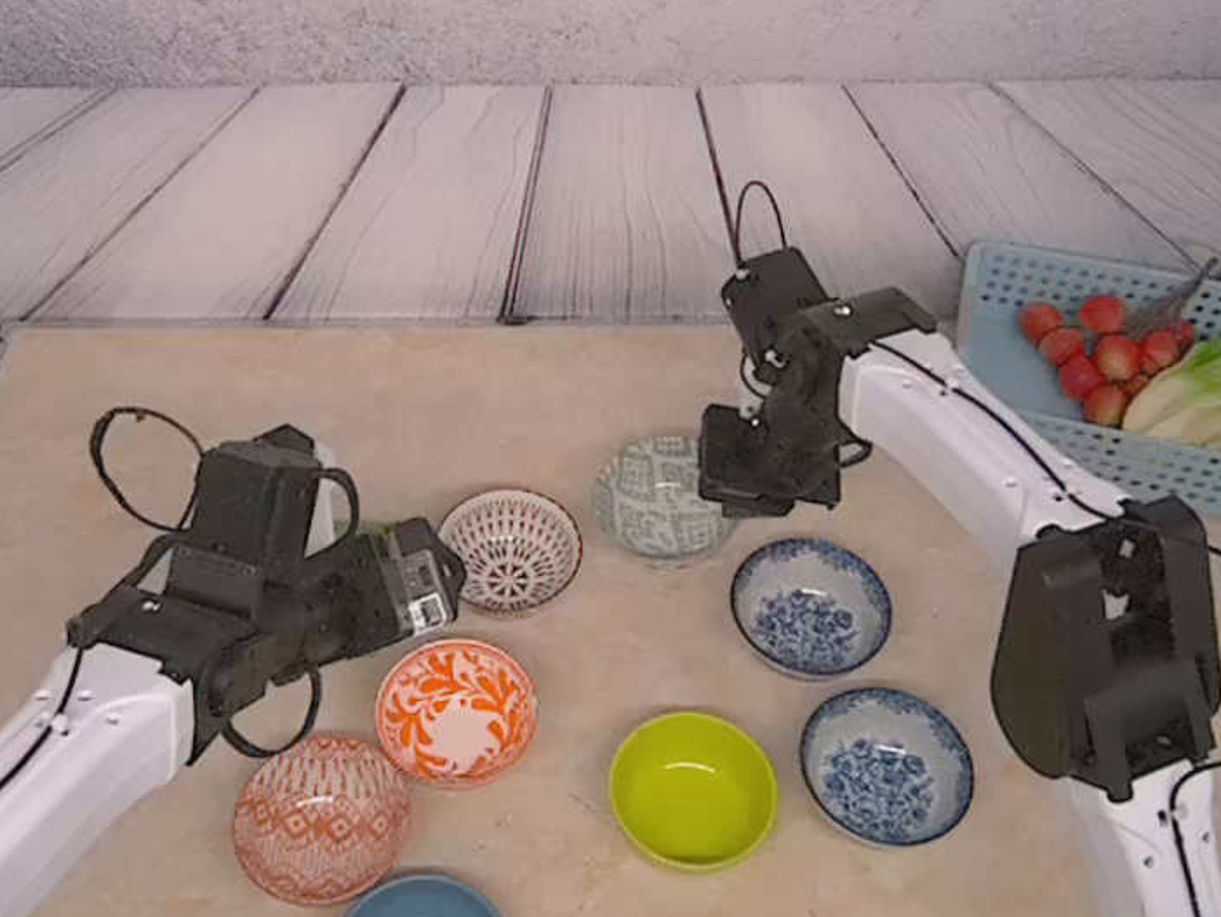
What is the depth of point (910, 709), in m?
0.924
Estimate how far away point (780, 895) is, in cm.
89.1
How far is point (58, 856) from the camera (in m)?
0.518
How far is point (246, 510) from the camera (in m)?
0.662
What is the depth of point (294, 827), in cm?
90.9
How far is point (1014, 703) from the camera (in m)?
0.653
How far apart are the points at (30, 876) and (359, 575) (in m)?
0.297
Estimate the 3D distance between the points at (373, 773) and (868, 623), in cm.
38.5
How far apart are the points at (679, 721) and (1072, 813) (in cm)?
31.1
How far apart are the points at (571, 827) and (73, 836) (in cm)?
46.5
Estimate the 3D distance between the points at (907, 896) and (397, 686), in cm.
37.7
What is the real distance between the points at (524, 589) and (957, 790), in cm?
34.8
